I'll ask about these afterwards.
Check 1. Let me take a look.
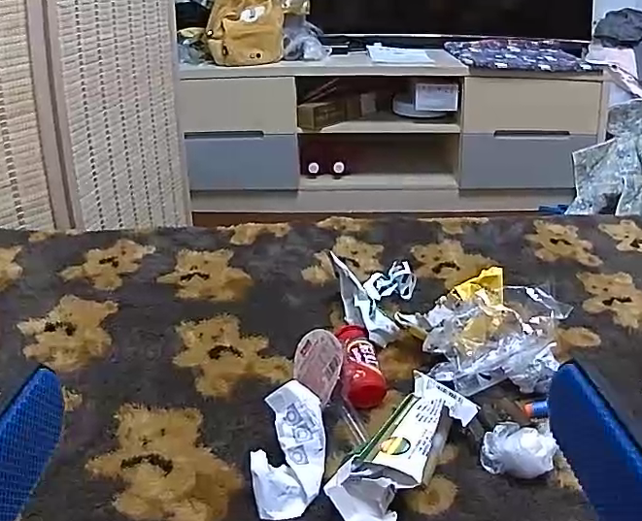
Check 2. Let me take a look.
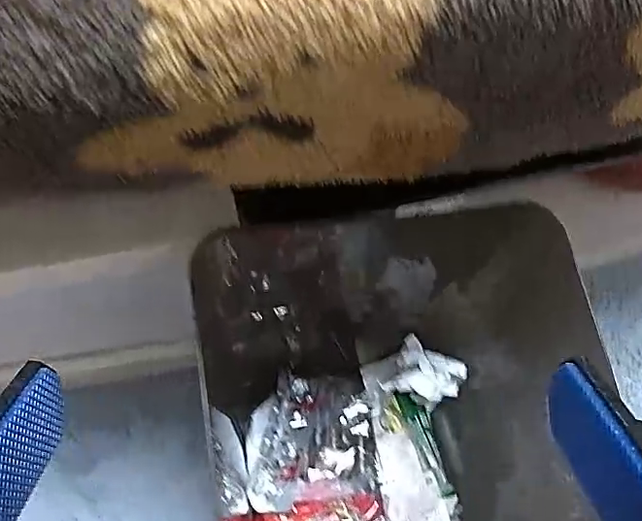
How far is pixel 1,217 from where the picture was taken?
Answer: about 10.6 in
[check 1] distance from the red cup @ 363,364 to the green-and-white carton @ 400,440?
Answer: about 4.5 in
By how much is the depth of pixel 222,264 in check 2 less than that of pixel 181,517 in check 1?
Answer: 4.5 in
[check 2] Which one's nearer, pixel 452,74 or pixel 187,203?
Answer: pixel 452,74
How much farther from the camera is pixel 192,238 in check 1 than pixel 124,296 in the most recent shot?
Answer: 18.8 in
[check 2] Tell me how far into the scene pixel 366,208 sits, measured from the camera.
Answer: about 11.7 in
